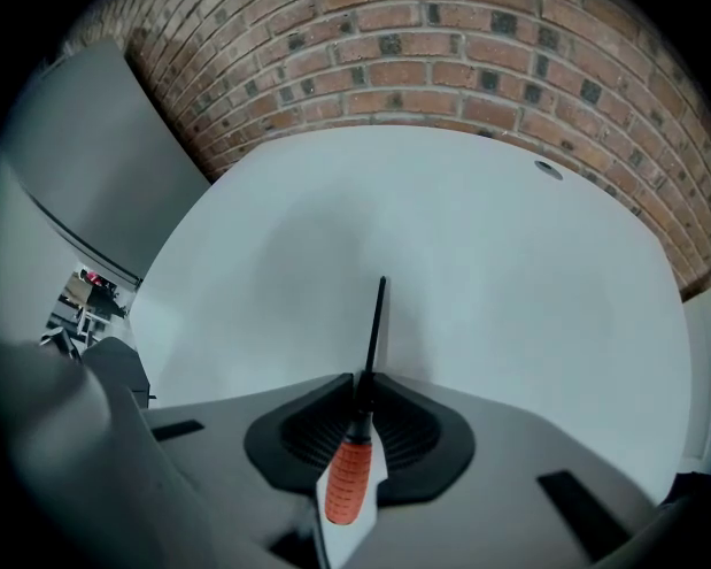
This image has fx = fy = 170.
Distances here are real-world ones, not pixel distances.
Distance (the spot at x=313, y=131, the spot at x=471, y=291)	52.5 centimetres
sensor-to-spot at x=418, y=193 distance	18.5 centimetres
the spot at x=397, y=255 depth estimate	15.2 centimetres
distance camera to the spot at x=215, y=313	16.9 centimetres
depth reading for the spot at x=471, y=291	12.4 centimetres
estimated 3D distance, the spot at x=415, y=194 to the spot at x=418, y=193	0.5 centimetres
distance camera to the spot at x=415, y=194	18.5 centimetres
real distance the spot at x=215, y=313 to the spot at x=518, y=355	29.2 centimetres
